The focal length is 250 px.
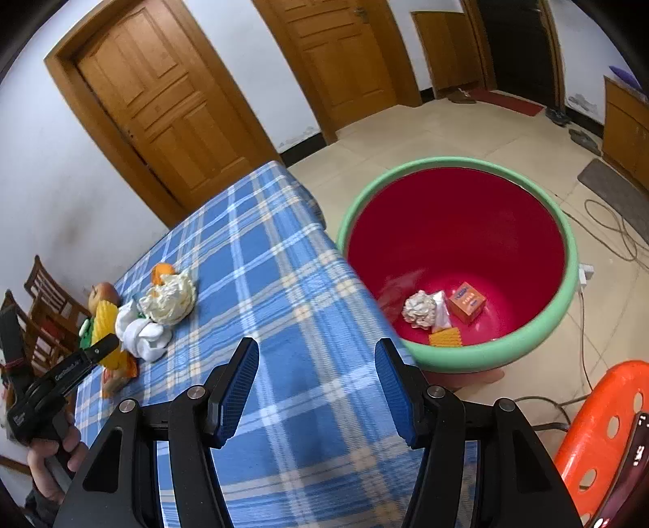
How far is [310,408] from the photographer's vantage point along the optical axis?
5.62 inches

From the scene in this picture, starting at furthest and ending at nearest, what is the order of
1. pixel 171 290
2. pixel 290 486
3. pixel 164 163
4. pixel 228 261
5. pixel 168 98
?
pixel 164 163
pixel 168 98
pixel 228 261
pixel 171 290
pixel 290 486

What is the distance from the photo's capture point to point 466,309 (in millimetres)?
348

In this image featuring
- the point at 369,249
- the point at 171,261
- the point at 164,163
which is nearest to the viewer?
the point at 369,249

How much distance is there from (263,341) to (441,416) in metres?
0.15

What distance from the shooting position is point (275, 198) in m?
0.32

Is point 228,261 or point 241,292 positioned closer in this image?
point 241,292

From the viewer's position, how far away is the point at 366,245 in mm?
301

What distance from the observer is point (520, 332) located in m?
0.12

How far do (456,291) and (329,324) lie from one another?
29.5cm

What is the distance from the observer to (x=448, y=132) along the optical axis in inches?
49.54

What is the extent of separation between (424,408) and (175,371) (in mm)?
228

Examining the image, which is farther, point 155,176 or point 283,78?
point 155,176

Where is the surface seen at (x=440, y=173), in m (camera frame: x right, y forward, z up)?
(0.149, 0.264, 0.128)

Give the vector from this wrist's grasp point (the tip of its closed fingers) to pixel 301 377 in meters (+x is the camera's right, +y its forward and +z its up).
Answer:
(-0.013, 0.029, -0.030)

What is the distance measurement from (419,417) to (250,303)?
0.18 metres

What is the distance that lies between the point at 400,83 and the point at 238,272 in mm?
2275

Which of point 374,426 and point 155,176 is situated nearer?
point 374,426

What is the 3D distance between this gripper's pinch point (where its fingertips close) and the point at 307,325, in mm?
54

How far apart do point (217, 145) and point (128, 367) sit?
1.84 metres

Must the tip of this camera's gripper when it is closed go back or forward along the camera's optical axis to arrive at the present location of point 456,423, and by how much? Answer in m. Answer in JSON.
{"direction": "back", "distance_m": 0.072}

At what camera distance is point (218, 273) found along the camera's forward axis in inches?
10.54

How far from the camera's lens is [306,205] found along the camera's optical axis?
0.923 feet

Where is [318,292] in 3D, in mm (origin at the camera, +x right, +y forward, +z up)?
(0, 196, -11)

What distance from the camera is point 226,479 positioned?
12.6 centimetres

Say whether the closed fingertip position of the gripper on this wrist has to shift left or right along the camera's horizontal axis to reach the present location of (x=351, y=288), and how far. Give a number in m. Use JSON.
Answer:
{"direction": "right", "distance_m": 0.023}

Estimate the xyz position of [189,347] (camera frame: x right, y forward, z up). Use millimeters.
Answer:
(-128, 218, -69)
